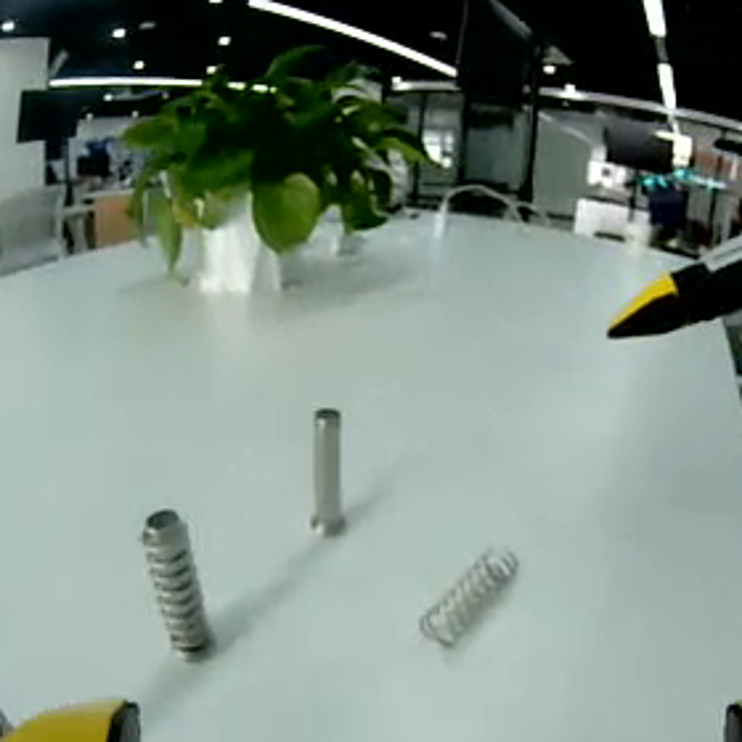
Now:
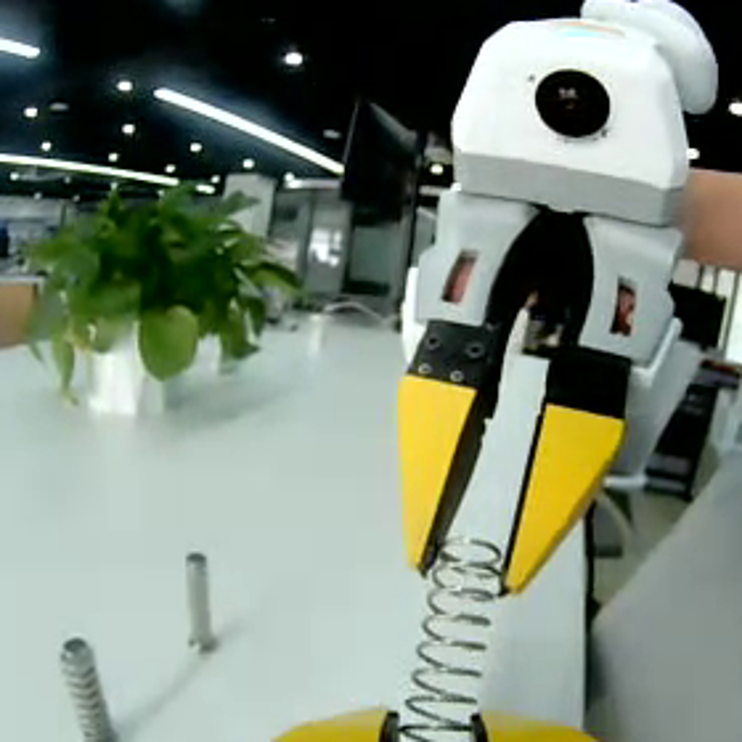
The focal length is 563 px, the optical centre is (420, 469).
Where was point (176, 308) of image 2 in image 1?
[294, 176]
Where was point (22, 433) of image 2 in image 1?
[126, 316]
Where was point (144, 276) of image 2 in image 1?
[256, 146]
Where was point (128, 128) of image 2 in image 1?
[223, 40]
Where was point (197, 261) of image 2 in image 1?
[315, 126]
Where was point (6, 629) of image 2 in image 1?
[92, 512]
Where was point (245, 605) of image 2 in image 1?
[379, 479]
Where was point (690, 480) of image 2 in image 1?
out of view
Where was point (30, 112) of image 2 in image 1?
[118, 33]
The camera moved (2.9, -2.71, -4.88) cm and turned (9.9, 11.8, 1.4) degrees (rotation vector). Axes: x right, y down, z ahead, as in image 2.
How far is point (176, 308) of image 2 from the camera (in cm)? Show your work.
Same point in image 1: (294, 176)
Lens distortion: too large to triangulate
Depth ~ 57.6 cm
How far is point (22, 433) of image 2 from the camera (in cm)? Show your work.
Same point in image 1: (126, 316)
Lens distortion: too large to triangulate
Depth ~ 53.5 cm
